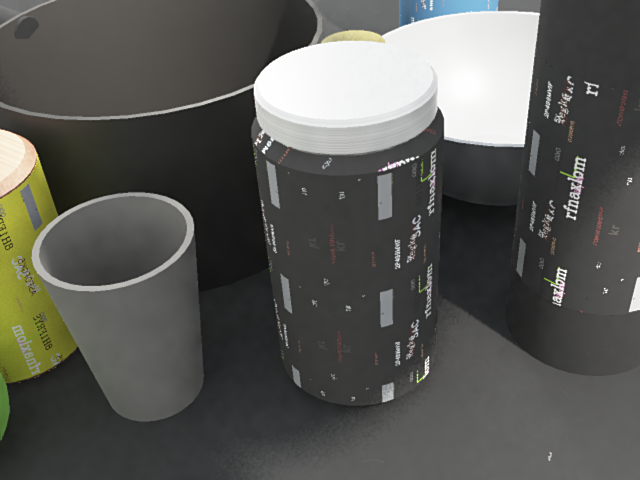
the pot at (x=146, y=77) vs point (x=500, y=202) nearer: Point (x=500, y=202).
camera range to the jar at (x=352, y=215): 0.288 m.
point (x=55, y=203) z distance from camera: 0.404 m.
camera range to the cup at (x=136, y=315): 0.312 m.
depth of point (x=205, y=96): 0.567 m.
